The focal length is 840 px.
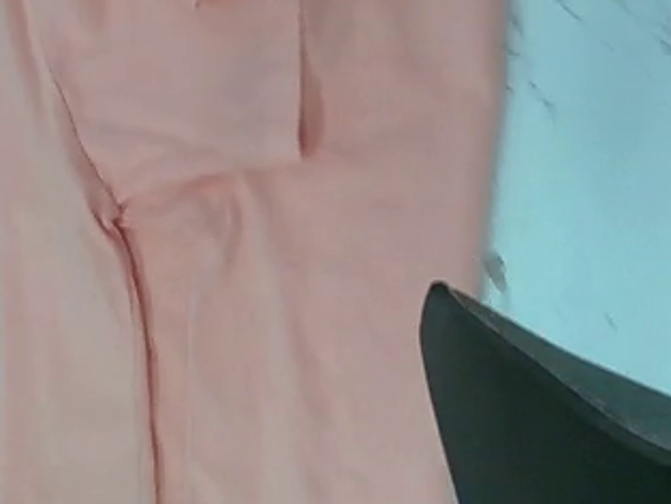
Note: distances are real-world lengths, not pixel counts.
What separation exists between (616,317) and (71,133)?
24.6 centimetres

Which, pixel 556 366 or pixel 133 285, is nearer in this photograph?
pixel 556 366

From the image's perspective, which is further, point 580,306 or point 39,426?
point 39,426

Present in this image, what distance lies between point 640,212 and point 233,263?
16.0cm

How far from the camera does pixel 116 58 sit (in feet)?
1.215

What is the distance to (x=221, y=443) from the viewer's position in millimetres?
378

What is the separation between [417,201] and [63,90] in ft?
0.581

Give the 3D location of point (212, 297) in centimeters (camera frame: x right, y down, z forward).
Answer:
(-5.5, 2.0, 37.0)

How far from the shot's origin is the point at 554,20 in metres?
0.311

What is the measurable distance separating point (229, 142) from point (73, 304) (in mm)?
116

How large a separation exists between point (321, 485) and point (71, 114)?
8.01 inches

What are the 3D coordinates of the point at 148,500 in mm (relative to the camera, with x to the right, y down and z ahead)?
(-88, 117, 392)

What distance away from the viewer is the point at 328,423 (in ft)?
1.182

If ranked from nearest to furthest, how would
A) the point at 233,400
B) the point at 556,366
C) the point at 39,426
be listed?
the point at 556,366 < the point at 233,400 < the point at 39,426

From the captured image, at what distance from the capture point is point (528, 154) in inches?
12.60

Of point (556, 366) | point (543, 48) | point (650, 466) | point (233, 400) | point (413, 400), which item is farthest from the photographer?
point (233, 400)

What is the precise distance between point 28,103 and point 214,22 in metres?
0.108

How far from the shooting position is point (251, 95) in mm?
352

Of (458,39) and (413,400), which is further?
(413,400)

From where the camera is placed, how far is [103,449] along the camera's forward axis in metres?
0.400

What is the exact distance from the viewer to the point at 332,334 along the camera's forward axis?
1.162 feet

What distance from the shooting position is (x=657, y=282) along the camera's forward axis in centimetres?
31.3

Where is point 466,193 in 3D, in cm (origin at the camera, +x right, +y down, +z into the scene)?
(4.9, -2.3, 32.9)
